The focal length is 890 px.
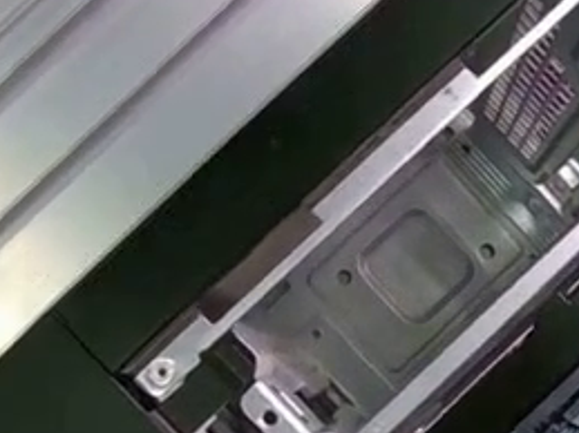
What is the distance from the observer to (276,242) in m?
0.187

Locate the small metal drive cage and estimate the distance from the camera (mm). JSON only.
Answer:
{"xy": [407, 268], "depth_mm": 348}

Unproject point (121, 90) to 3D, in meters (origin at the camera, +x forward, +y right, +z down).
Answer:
(0.378, -0.066, -0.050)

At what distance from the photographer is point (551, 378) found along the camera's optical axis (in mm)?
191

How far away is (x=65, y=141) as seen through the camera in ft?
1.238

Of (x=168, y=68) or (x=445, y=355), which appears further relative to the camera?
(x=168, y=68)

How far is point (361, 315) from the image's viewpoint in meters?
0.346

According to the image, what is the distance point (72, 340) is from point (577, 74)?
0.146 m

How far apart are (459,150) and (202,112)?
4.13 inches

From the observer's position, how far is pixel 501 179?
348mm

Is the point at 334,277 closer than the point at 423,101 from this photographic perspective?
No

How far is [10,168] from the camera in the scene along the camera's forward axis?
378 mm

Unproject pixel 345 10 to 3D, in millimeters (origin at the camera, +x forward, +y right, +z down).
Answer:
(373, 24, -83)

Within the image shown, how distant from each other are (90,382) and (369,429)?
60 millimetres

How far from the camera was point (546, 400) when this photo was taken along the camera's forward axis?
0.189 meters

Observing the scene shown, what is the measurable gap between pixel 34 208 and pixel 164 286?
0.207 metres

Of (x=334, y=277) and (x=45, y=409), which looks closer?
(x=45, y=409)

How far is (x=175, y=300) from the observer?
18.2 centimetres
